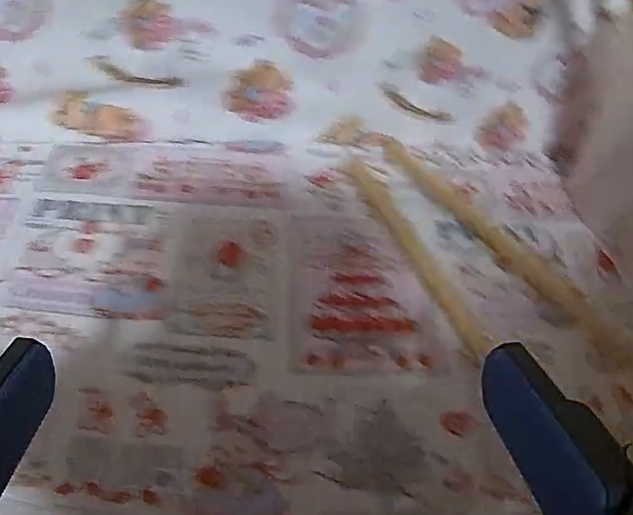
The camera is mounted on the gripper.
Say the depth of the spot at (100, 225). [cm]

19.5cm

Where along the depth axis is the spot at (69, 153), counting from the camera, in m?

0.219m

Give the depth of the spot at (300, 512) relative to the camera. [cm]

13.6cm

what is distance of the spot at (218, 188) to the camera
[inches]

8.6in

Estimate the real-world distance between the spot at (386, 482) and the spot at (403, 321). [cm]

6.2cm

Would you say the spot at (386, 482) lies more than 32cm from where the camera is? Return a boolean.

False

